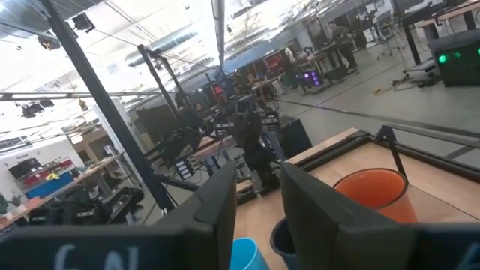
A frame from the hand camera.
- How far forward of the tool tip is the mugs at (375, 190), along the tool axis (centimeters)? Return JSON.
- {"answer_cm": 24.9}
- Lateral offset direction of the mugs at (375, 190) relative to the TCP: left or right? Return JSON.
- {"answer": "right"}
